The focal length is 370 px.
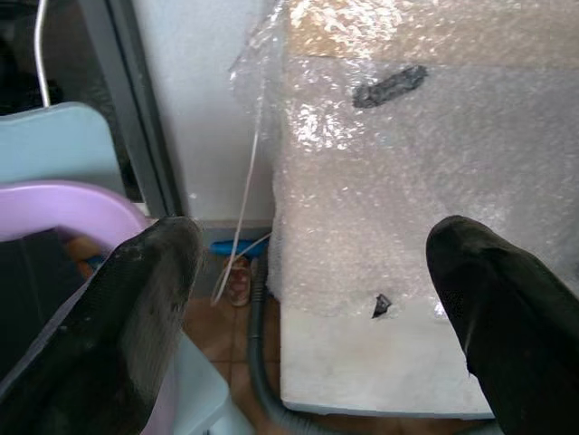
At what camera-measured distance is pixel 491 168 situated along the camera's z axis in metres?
0.303

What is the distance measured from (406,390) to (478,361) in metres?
0.713

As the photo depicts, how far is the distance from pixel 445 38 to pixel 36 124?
48.6 centimetres

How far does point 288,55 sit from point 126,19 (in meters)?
0.610

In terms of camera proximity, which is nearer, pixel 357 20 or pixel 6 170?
pixel 357 20

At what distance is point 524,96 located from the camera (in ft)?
0.908

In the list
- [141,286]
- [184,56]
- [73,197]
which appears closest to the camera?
[141,286]

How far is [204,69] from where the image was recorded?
0.844 metres

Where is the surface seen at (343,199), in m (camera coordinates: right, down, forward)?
(0.046, -0.015, 0.335)

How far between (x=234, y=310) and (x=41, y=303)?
0.662 meters

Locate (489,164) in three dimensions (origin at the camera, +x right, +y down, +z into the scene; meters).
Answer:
(0.162, -0.043, 0.302)

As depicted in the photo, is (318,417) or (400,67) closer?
(400,67)

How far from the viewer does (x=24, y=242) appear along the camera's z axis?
1.492ft

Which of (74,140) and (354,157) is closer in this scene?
(354,157)

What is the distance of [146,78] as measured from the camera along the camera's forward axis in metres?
0.818

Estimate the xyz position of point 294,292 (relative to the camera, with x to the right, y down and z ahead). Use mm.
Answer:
(2, 88, 432)

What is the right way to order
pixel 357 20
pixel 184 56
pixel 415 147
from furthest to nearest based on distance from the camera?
pixel 184 56 > pixel 415 147 > pixel 357 20

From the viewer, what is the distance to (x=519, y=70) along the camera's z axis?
0.268 meters

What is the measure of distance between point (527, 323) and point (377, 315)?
1.209 ft

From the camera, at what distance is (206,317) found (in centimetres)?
100.5

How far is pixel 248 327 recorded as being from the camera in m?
0.968

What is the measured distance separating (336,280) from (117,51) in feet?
2.271

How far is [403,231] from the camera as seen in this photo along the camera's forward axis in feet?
1.113
